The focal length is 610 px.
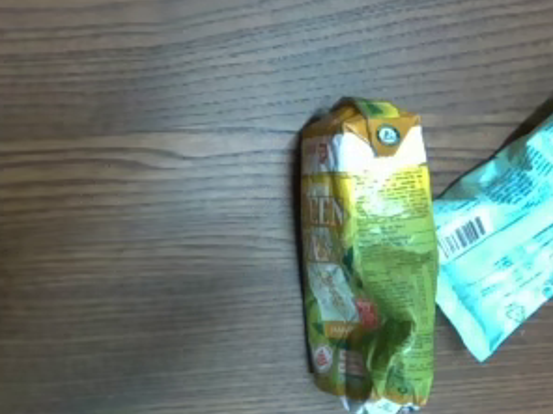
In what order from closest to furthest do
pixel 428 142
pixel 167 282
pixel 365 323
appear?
pixel 365 323 < pixel 167 282 < pixel 428 142

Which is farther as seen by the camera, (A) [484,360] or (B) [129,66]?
(A) [484,360]

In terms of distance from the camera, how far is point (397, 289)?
0.261 m

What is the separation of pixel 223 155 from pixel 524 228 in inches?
5.96

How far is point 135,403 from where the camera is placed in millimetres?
296

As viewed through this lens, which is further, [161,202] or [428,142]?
[428,142]

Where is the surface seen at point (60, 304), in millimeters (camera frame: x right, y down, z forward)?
(-105, 48, 288)

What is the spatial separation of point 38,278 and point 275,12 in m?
0.172

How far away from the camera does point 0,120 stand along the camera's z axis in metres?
0.279

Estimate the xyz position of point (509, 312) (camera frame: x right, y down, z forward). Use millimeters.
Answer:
(116, 53, 306)

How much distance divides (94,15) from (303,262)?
152mm

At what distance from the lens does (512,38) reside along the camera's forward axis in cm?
32.2

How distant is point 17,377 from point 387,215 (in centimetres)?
19.3

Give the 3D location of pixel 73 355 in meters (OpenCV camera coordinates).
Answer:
(-0.100, 0.073, 0.290)

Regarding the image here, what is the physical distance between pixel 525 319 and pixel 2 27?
0.289 metres

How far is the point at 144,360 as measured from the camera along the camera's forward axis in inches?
11.66

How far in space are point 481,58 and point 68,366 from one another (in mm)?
259

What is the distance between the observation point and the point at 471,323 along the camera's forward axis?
0.305 m

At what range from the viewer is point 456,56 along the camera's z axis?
1.041 ft

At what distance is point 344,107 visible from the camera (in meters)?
0.281

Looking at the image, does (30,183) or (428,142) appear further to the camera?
(428,142)

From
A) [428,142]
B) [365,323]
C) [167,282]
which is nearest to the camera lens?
[365,323]

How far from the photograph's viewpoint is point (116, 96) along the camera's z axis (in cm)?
28.8
